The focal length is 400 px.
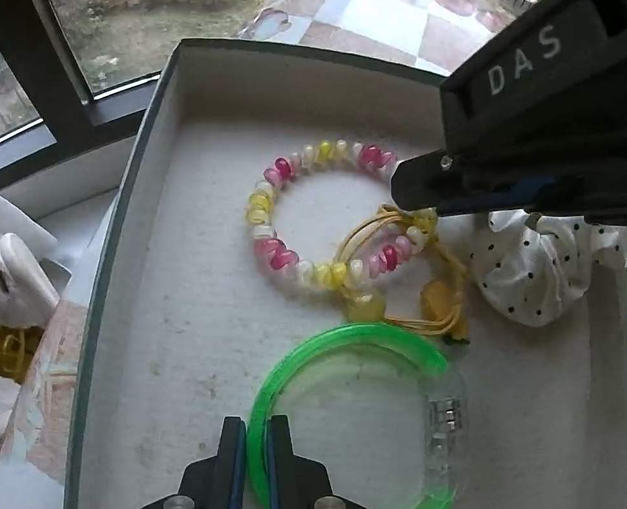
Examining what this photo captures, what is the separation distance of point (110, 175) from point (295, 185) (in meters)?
0.717

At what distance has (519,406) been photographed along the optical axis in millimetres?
139

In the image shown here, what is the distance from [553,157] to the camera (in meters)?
0.074

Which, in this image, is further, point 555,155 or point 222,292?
point 222,292

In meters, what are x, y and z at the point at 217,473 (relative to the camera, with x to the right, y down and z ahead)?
(-0.022, 0.052, 0.082)

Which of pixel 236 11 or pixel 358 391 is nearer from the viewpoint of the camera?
pixel 358 391

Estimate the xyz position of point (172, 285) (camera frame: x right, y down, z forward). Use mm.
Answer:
(-50, 10, 136)

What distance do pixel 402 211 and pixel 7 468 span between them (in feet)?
0.630

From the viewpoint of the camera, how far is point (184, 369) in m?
0.126

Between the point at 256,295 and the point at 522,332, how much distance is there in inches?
4.41

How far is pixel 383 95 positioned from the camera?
0.163 meters

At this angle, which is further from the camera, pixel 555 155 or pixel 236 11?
pixel 236 11

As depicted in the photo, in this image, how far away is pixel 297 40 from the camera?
20.3 centimetres

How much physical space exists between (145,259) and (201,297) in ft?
0.087

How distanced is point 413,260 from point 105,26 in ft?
5.856

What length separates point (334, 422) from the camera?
0.125 m

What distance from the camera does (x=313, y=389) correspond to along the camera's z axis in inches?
5.06

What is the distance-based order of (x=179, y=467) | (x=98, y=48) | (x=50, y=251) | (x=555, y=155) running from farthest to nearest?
(x=98, y=48) > (x=50, y=251) > (x=179, y=467) > (x=555, y=155)

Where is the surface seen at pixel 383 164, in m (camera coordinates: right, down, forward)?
(0.030, -0.038, 0.164)

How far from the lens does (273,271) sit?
143 millimetres

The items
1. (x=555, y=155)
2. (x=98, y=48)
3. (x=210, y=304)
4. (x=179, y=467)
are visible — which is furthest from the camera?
(x=98, y=48)

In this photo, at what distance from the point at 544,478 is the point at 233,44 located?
0.220 metres

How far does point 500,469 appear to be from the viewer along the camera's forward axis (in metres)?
0.128
